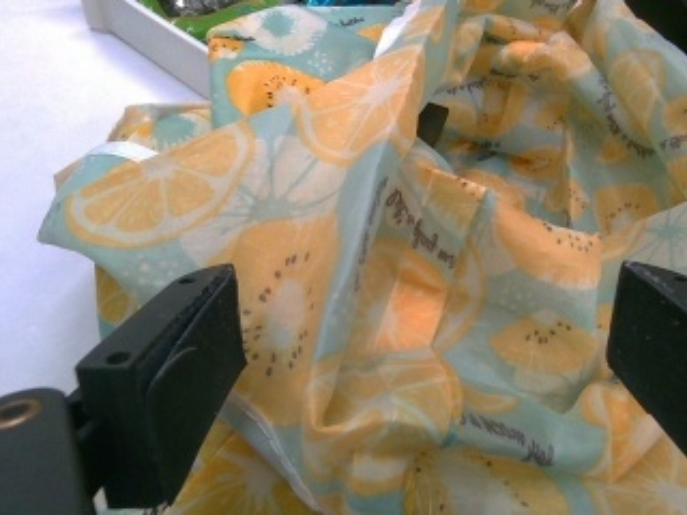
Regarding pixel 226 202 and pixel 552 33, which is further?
pixel 552 33

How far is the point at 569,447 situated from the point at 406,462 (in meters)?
0.038

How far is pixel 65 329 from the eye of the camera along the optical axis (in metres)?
0.184

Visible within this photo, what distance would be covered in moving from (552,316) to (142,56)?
31.8cm

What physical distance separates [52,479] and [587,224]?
0.692 ft

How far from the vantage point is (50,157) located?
248mm

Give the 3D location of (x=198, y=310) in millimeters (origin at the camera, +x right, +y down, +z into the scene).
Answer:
(-23, 8, 77)

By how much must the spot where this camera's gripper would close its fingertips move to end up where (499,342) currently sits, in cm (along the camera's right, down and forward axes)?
(2.8, 1.8, 2.4)

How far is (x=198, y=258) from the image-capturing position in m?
0.103

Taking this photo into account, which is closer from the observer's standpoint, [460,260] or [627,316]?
[627,316]

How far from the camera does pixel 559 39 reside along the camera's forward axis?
0.742ft

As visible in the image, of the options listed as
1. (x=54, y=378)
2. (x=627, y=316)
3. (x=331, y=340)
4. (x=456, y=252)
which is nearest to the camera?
(x=627, y=316)

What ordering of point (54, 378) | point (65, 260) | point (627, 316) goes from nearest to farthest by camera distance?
point (627, 316) < point (54, 378) < point (65, 260)

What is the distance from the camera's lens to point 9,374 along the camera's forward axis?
0.558ft

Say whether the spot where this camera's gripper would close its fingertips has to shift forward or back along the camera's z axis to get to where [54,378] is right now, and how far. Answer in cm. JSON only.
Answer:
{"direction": "forward", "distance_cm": 5.9}

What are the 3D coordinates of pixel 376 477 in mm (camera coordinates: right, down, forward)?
(8, 50, 104)

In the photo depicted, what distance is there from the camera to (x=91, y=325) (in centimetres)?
18.7

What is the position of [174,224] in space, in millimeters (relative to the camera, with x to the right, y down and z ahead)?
(-36, -7, 104)

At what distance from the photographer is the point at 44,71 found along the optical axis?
0.301 m

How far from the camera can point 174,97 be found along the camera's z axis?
299mm

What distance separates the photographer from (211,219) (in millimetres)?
105

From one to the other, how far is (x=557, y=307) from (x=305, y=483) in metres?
0.084

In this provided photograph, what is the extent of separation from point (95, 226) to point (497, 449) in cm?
10.6

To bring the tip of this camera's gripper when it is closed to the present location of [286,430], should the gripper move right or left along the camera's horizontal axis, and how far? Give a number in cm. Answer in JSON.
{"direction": "left", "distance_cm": 3.1}

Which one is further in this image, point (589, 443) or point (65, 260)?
point (65, 260)

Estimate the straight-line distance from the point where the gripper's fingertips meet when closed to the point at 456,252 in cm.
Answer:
3.2

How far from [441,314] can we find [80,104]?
0.836 ft
